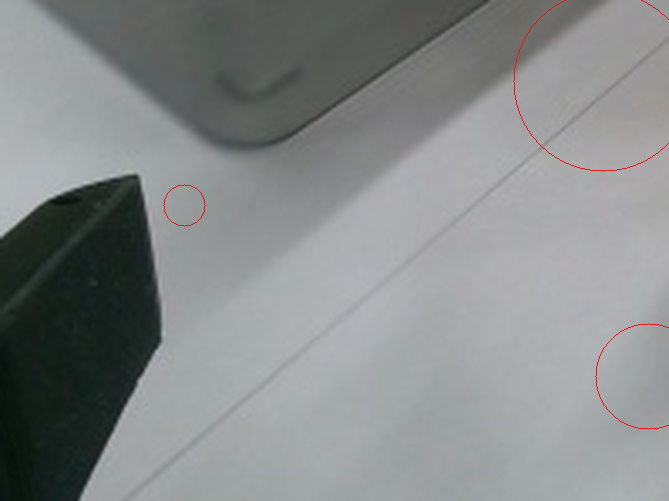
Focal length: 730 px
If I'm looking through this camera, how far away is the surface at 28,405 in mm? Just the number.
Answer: 77
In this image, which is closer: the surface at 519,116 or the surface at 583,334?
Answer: surface at 583,334
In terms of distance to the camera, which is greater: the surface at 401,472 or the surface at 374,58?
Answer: surface at 374,58
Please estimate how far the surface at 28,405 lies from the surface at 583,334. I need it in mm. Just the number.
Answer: 146
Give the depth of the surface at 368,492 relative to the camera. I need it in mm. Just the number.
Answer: 163
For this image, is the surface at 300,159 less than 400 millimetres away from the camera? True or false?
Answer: true
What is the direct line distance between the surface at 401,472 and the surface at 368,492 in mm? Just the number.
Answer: 9
